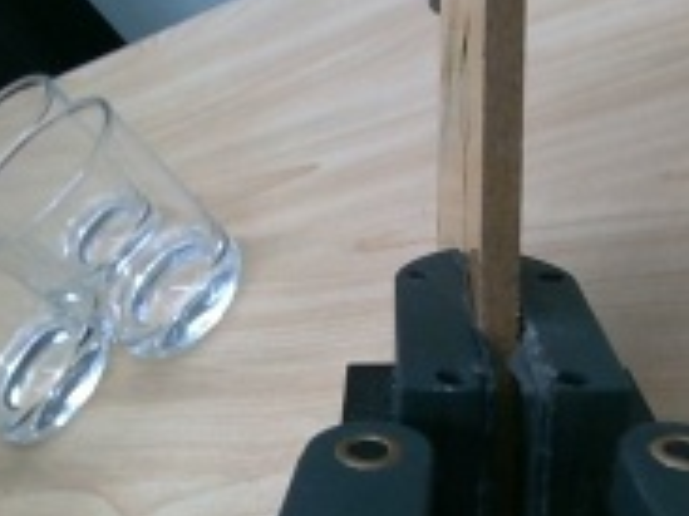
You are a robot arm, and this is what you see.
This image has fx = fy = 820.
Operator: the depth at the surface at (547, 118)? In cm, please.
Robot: Roughly 29.6 centimetres.
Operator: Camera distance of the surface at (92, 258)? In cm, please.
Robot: About 29.7 centimetres from the camera.
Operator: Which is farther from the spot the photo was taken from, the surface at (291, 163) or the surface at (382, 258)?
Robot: I think the surface at (291, 163).
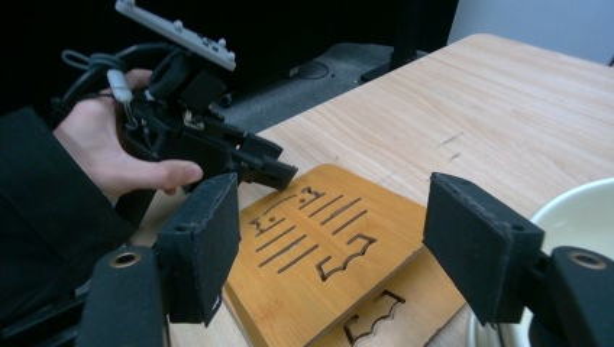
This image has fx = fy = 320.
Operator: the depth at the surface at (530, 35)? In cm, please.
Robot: Roughly 134.0 centimetres.
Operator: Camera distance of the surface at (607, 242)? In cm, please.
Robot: About 13.6 centimetres from the camera.
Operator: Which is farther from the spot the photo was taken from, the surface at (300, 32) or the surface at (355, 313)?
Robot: I think the surface at (300, 32).
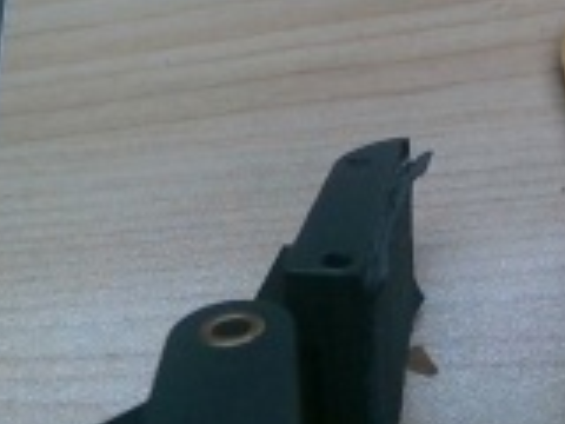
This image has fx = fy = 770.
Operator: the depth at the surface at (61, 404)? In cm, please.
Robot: Roughly 11.8 centimetres.
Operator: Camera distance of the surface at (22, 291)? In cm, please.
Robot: About 12.6 centimetres from the camera.
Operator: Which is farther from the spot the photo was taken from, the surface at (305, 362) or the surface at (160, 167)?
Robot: I think the surface at (160, 167).
